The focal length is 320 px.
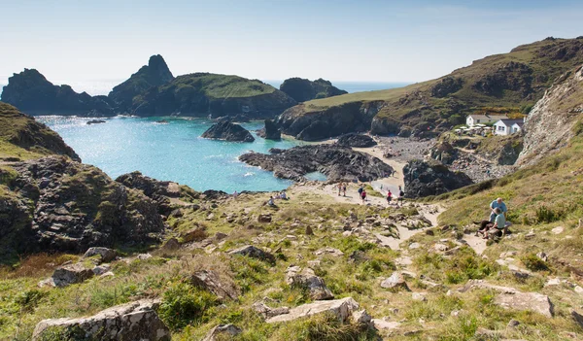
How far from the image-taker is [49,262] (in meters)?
15.4

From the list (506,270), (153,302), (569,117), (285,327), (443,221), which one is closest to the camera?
(285,327)

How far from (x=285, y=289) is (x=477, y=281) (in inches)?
206

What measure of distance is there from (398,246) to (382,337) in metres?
10.7

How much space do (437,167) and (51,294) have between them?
4329 centimetres

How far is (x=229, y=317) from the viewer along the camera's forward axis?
6.89 m

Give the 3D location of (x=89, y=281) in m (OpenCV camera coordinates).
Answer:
(-6.59, 3.62, 10.45)

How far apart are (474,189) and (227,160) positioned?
5858cm

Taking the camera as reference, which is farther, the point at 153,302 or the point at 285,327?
the point at 153,302

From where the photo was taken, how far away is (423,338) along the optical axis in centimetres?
584

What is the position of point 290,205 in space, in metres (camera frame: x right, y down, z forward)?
(-0.14, 3.39, 30.95)

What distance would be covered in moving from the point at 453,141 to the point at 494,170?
18.0 m

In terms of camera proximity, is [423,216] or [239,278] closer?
[239,278]

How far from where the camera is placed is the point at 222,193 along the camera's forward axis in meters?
45.2

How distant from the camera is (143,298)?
7.59 metres

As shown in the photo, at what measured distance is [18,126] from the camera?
34.6m

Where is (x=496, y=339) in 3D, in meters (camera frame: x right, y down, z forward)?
(3.39, 2.80, 5.30)

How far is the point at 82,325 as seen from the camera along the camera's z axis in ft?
18.3

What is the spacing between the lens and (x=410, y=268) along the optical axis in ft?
39.5

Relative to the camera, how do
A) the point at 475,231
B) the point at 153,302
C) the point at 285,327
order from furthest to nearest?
the point at 475,231
the point at 153,302
the point at 285,327

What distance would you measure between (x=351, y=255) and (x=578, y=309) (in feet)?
22.7

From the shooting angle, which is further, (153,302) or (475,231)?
(475,231)

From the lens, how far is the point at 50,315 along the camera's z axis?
716 cm
